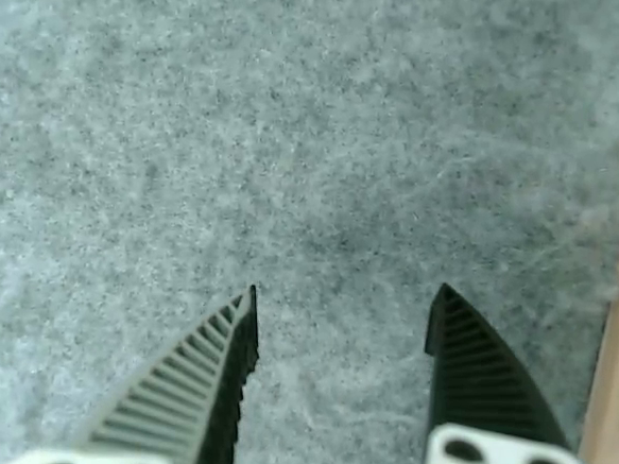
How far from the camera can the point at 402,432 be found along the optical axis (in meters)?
0.175

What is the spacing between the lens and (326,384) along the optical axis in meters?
0.174

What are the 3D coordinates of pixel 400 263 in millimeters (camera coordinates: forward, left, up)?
(171, -33, -11)

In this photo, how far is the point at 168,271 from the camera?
17.0cm

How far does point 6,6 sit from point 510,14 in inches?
6.76

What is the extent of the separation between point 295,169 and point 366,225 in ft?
0.105

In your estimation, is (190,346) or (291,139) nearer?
(190,346)

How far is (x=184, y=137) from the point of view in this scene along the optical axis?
165mm

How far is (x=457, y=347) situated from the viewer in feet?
0.343

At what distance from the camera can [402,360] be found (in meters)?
0.174

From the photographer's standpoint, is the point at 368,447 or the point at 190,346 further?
the point at 368,447

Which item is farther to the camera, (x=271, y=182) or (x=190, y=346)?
(x=271, y=182)

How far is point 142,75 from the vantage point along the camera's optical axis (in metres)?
0.163

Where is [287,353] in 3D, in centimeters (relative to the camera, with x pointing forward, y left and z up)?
(17.3, 0.8, -4.4)

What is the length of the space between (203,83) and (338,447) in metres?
0.138

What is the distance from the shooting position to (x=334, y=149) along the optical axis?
6.58 inches

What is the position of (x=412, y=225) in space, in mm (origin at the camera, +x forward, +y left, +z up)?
(170, -37, 2)

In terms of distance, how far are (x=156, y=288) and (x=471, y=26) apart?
14.4cm

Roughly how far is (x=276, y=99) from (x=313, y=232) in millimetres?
47

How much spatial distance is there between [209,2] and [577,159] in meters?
0.139

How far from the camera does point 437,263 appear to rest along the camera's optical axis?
0.172 m
